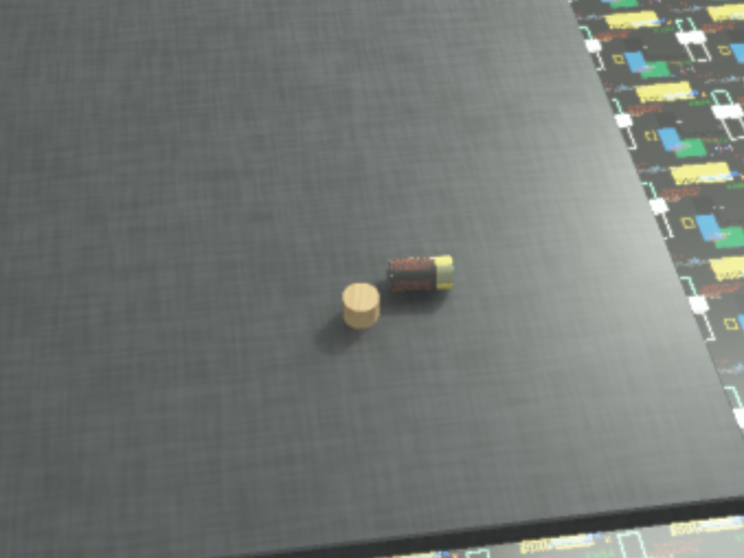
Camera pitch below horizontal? 52°
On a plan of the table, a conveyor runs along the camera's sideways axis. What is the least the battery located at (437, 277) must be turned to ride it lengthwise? 4°
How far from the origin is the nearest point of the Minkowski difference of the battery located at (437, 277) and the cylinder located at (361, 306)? 1.6 centimeters
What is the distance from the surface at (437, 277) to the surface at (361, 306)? 6.9 centimeters
